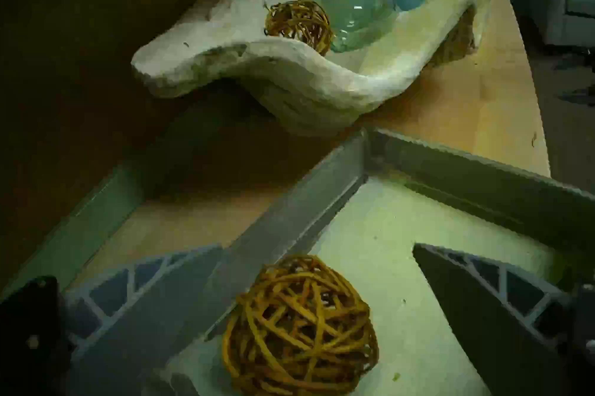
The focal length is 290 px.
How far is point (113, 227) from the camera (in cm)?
33.0
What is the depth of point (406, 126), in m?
0.34
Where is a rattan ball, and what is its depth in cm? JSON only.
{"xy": [299, 345], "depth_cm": 12.9}
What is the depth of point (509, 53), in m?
0.41
